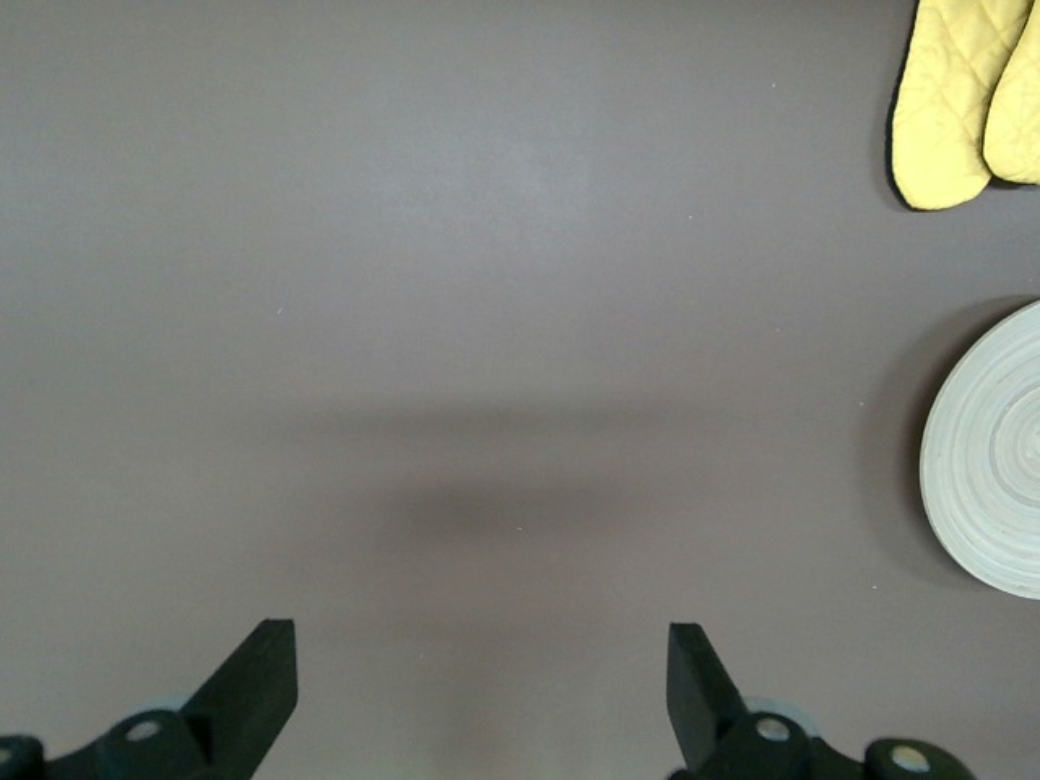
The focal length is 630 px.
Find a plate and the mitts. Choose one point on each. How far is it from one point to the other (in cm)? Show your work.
Plate: pixel (992, 455), depth ~ 57.7 cm
Mitts: pixel (959, 98), depth ~ 53.4 cm
Difference in the image plane ~ 31.6 cm
Depth difference = 57.7 - 53.4 = 4.3 cm
Distance = sqrt(difference in the image plane**2 + depth difference**2) = sqrt(31.6**2 + 4.3**2) = 31.9 cm
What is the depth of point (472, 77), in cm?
52.6
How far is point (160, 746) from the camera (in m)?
0.100
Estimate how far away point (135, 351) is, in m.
0.557
